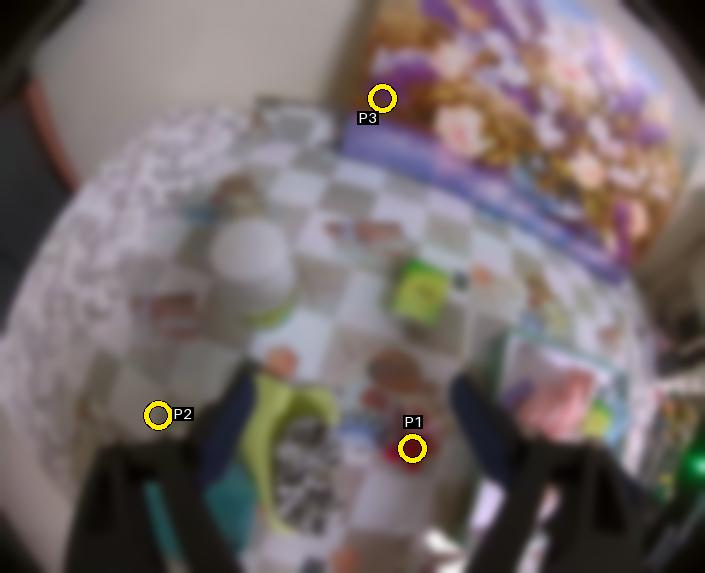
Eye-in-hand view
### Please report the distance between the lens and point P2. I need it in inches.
7.8 in.

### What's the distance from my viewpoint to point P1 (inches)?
8.0 in.

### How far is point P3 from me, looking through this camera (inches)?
11.1 in.

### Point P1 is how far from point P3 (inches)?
15.9 in.

